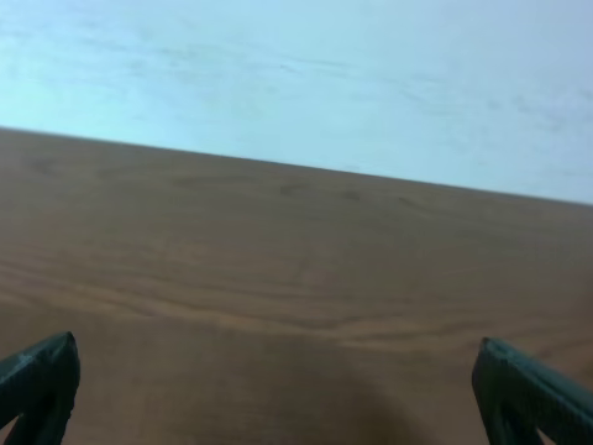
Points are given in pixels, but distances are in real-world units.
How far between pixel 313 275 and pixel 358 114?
277 millimetres

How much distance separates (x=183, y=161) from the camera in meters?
0.572

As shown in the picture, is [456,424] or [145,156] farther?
[145,156]

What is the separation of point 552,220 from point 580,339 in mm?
255

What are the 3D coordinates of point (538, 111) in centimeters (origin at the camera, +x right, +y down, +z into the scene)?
(33.2, -15.2, 56.4)

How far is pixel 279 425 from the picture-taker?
0.845 ft

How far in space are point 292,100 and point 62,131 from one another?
35.3cm

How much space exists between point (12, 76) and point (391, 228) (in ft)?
1.855

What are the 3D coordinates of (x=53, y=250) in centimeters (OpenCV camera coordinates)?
(-23.1, 2.6, 36.8)

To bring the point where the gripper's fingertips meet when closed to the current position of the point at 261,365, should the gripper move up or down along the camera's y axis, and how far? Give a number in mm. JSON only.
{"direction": "down", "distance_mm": 71}

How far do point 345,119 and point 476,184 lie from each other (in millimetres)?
229

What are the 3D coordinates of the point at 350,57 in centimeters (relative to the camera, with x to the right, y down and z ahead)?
(7.0, -21.7, 52.9)

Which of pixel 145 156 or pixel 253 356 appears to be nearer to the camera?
pixel 253 356

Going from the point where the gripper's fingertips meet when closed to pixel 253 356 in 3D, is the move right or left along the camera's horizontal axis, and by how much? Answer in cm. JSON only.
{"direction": "left", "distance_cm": 2.7}

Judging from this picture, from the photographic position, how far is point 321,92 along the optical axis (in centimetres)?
55.3

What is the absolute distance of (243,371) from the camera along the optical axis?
0.288 metres

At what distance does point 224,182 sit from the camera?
533mm

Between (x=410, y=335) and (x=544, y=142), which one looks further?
(x=544, y=142)

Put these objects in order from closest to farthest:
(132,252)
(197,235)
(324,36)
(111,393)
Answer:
(111,393) → (132,252) → (197,235) → (324,36)

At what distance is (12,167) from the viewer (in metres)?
0.489

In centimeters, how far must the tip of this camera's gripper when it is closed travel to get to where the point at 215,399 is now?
19.7

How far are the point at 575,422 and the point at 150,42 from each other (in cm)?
58.3

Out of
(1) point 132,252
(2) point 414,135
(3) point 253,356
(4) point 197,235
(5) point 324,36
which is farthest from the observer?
(2) point 414,135

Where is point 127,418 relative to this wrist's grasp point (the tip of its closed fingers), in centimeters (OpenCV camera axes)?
(-10.1, 8.8, 15.0)

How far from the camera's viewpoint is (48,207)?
426mm

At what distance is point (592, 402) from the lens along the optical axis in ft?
0.225

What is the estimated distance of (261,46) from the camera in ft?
1.717
